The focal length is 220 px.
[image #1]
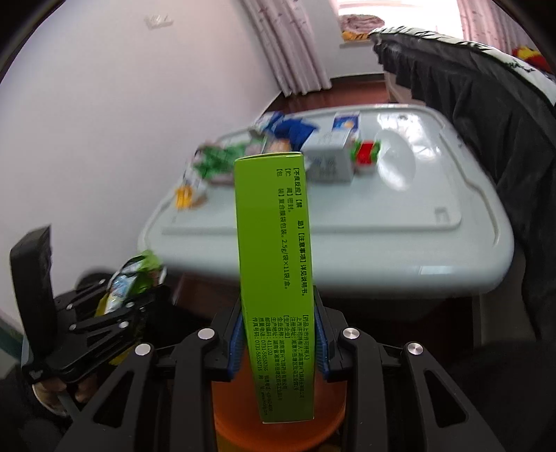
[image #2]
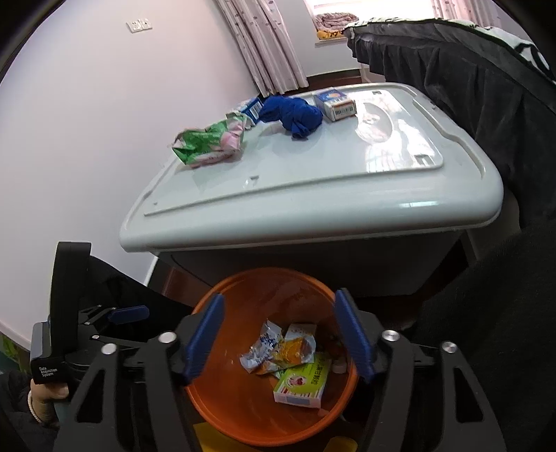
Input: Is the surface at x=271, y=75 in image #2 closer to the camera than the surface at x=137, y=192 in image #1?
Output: no
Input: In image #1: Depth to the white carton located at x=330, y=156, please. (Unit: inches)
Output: 10.9 in
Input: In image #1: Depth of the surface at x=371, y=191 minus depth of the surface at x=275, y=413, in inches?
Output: 7.4 in
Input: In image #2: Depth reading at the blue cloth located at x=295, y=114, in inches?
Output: 12.9 in
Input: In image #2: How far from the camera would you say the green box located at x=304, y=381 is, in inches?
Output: 12.2 in
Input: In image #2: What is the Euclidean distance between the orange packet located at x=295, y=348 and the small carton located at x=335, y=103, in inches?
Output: 17.0 in
